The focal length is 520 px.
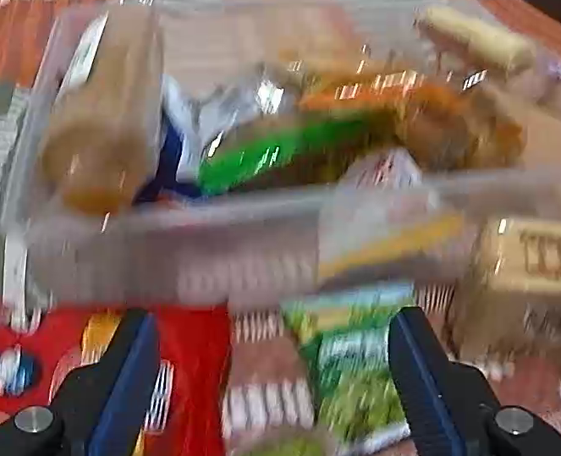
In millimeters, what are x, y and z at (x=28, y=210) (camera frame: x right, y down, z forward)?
(-86, -5, 163)

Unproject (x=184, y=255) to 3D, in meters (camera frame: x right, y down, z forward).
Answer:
(-0.033, 0.009, 0.177)

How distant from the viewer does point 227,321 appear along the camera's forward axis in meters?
0.196

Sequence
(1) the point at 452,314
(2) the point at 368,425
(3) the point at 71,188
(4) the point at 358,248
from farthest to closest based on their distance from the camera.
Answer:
(1) the point at 452,314
(4) the point at 358,248
(2) the point at 368,425
(3) the point at 71,188

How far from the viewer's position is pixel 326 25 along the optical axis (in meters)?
0.285

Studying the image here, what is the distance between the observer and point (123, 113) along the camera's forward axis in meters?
0.144

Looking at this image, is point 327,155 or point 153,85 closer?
point 153,85

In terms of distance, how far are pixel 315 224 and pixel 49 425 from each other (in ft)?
0.393

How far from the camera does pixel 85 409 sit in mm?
83

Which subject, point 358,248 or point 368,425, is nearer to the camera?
point 368,425

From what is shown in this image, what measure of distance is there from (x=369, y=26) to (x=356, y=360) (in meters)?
0.197

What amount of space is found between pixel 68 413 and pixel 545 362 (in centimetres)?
20.3

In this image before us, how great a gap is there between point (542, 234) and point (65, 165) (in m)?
0.181

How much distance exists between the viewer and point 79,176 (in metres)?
0.138

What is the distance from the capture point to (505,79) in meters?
0.213

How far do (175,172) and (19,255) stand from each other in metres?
0.088

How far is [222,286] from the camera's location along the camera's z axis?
199 mm

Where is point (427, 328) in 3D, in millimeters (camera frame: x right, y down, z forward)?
(31, 22, 107)

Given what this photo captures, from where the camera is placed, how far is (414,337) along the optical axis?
0.105 m

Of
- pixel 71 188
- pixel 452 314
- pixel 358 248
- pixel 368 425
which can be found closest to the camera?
pixel 71 188

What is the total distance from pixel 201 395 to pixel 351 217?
0.080 metres

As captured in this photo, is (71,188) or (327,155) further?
(327,155)

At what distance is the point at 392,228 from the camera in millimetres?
192
